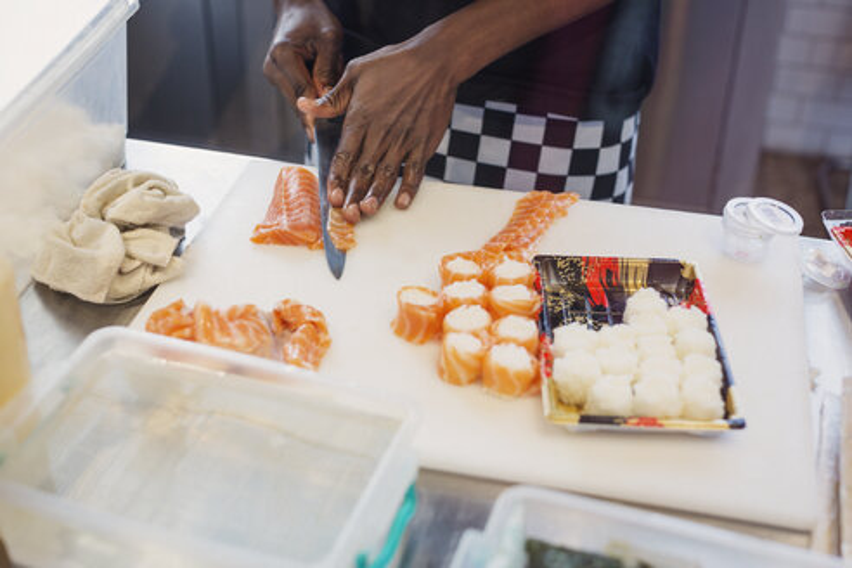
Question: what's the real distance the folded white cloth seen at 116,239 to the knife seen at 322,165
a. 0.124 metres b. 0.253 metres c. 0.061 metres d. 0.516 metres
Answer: b

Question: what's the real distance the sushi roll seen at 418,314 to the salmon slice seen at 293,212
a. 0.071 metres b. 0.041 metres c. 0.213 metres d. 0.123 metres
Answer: c

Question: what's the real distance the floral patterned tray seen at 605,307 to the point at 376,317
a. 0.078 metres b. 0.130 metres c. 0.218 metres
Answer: c

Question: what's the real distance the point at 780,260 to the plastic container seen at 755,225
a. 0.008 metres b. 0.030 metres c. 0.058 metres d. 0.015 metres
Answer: c

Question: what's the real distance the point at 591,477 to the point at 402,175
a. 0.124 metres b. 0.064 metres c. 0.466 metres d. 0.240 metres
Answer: c

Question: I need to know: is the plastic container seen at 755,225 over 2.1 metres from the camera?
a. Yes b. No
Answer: b

